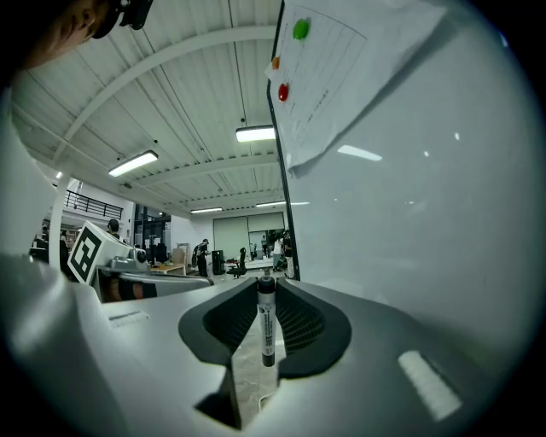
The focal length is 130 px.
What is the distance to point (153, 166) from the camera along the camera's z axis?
2.043 metres

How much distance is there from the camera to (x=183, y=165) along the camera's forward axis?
2.291m

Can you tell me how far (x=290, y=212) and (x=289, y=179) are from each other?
0.055 m

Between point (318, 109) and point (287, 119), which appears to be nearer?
point (318, 109)

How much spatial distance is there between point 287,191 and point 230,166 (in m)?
2.485

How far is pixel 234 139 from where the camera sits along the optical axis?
1925 mm

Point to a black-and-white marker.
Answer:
(267,320)

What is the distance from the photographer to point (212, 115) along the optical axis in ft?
4.558

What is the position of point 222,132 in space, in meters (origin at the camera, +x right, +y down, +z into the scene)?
(-0.748, -1.286, 1.730)

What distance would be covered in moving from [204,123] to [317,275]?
7.097ft

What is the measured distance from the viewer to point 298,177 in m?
0.170

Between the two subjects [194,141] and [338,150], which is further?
[194,141]

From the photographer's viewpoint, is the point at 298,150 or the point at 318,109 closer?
the point at 318,109

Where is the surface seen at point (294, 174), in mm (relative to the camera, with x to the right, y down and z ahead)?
(35, -60, 180)

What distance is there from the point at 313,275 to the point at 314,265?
15mm

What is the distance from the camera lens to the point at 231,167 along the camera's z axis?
2389 millimetres

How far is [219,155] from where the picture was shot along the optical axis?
226.3 centimetres

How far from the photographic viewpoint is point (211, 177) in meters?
2.977
